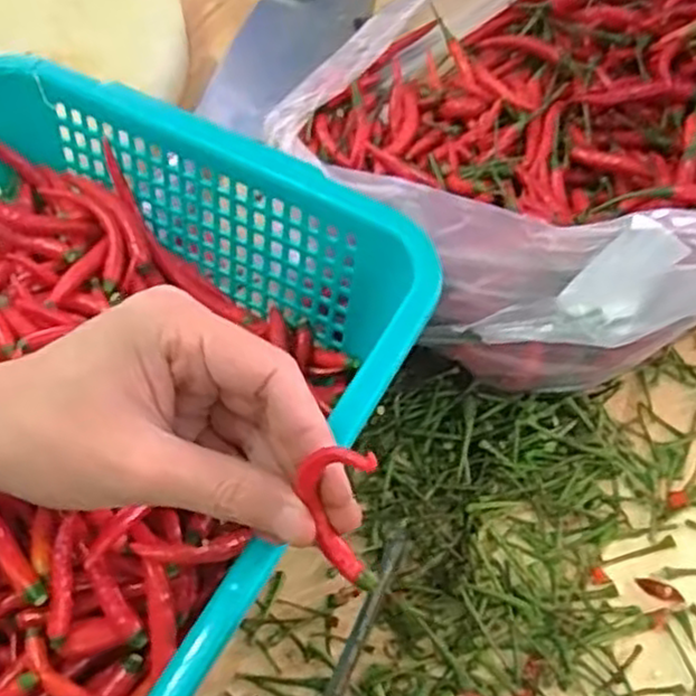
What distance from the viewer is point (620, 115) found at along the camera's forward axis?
52.9cm

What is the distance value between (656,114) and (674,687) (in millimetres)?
340

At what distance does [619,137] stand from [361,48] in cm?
17.6

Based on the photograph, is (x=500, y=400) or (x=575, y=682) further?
(x=500, y=400)

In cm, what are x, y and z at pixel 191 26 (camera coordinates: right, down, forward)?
(-12.5, -24.8, 63.5)

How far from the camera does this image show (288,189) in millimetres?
394

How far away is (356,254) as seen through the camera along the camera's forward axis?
1.308ft

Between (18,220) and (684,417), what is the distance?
384mm

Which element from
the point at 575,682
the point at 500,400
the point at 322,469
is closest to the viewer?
the point at 322,469

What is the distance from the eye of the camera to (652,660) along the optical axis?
378 millimetres

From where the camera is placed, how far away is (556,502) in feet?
1.360

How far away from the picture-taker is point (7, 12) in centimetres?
57.3

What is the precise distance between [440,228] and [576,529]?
0.175 meters

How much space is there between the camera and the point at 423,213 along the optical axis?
1.236 ft

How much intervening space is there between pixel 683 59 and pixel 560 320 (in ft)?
0.735

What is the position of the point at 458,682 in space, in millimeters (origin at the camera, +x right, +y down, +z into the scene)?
(52, 163, 365)

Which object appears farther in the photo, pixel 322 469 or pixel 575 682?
pixel 575 682

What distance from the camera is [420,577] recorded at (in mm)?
392

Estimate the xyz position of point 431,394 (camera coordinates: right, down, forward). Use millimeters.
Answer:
(45, 29, 441)

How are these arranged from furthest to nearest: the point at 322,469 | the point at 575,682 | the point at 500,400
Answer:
the point at 500,400, the point at 575,682, the point at 322,469

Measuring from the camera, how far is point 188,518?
0.335m

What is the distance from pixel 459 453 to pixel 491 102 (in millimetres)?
253
